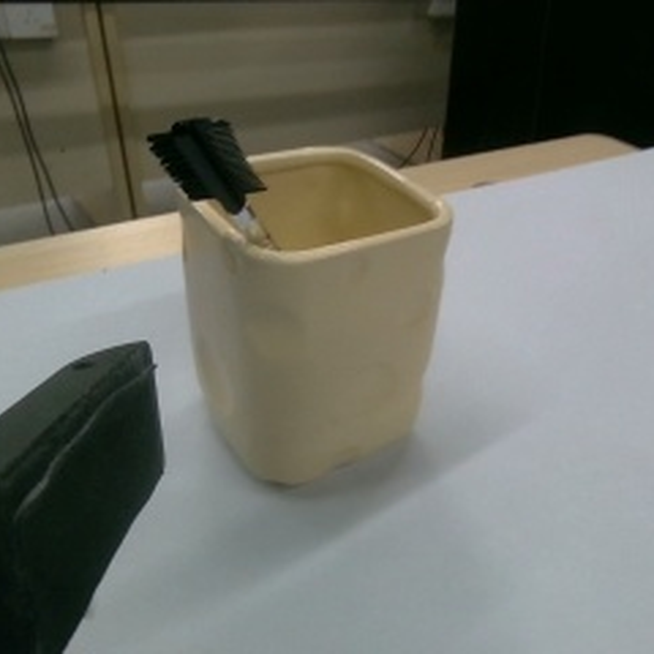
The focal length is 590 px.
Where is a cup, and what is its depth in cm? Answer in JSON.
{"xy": [317, 320], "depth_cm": 18.8}
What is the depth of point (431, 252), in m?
0.203
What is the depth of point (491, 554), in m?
0.223
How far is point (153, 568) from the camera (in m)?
0.208
